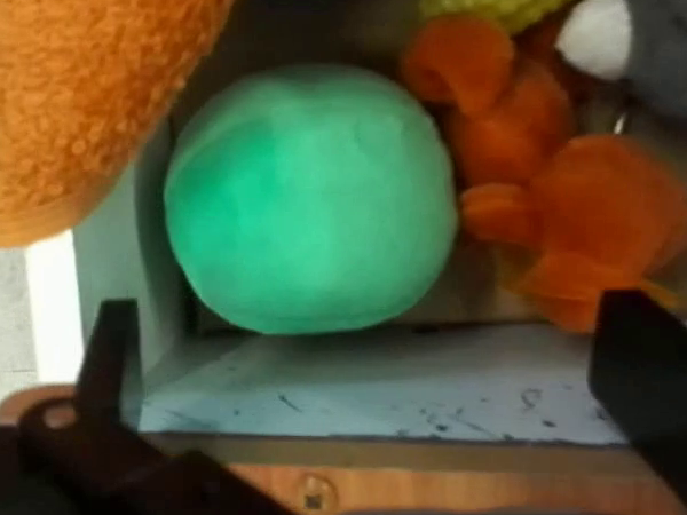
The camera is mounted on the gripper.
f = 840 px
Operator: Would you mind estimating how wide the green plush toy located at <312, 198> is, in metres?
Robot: about 0.067 metres
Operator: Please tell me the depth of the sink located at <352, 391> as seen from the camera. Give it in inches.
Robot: about 7.2 inches
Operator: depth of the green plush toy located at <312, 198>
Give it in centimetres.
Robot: about 17.6 centimetres
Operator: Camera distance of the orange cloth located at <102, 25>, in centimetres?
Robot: about 13.2 centimetres
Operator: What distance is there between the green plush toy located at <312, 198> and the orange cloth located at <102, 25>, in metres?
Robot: about 0.063 metres
